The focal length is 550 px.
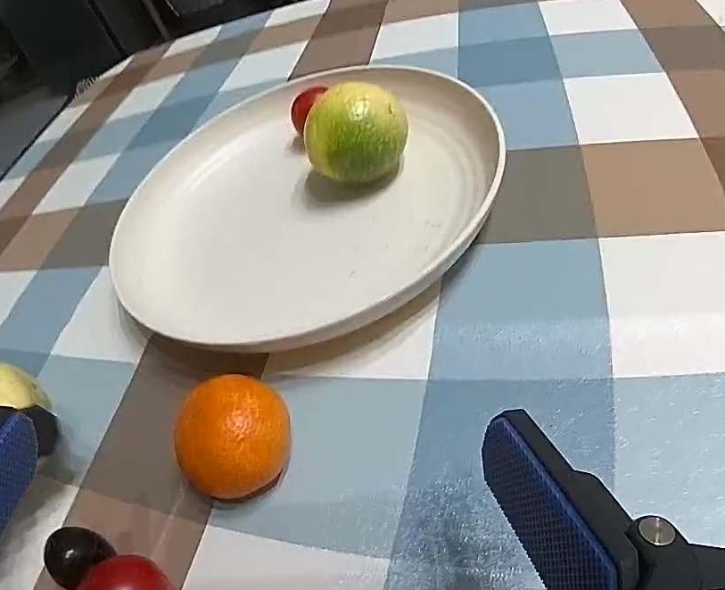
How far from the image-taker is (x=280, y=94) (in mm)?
316

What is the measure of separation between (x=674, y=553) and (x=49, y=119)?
97.63 inches

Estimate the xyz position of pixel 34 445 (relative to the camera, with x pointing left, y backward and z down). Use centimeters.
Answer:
(6.7, -9.7, 3.3)

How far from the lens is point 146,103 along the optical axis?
1.477 feet

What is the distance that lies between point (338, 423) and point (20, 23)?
248.3 centimetres

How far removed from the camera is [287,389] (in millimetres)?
205

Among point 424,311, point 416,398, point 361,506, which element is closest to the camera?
point 361,506

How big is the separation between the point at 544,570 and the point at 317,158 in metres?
0.20

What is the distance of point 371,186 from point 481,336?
0.10m

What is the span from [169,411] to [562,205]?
18.7 cm

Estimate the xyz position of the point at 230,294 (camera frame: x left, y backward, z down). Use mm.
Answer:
(59, -242, 0)

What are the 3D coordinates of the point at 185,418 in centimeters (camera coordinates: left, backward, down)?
(5.6, -16.6, 4.0)

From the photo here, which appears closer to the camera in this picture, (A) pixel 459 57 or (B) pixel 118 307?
(B) pixel 118 307

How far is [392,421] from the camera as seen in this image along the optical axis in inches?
7.22

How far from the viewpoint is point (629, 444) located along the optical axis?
0.15 metres

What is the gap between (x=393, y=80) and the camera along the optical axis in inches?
11.45

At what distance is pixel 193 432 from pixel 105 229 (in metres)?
0.21

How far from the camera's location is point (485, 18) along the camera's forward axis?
36.8 cm

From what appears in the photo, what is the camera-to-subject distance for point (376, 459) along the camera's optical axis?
176mm

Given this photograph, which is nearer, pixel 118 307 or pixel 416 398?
pixel 416 398

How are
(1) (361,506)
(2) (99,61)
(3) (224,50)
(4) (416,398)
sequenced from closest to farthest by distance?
(1) (361,506) < (4) (416,398) < (3) (224,50) < (2) (99,61)

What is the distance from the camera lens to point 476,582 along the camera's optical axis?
14.0 cm

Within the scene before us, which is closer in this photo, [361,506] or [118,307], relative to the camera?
[361,506]
